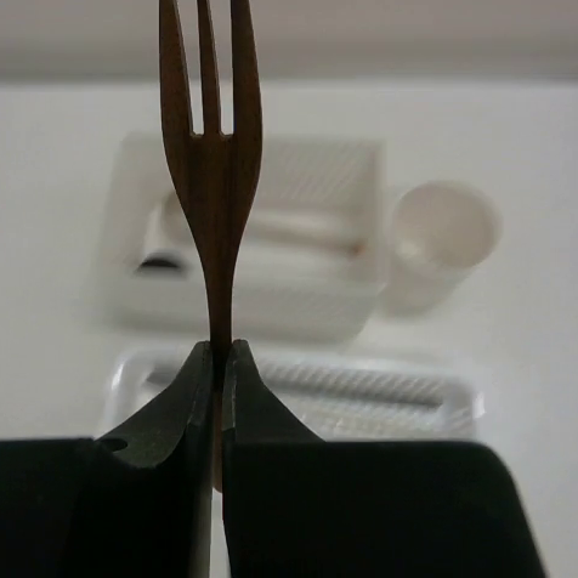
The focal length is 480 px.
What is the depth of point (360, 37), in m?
0.486
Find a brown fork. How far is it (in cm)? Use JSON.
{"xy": [213, 165], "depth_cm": 10.9}
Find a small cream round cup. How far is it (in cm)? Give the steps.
Location: (446, 225)
Opposite edges: (389, 245), (493, 248)
Apparent size = √((493 - 389)² + (248 - 245)²) = 104 px
Actual size ≈ 7.5 cm
Distance = focal length × actual size / apparent size = 480 × 7.5 / 104 = 34.6 cm
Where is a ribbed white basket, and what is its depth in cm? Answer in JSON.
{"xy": [307, 174], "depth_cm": 39.2}
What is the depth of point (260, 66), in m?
0.528
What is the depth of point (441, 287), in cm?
35.2
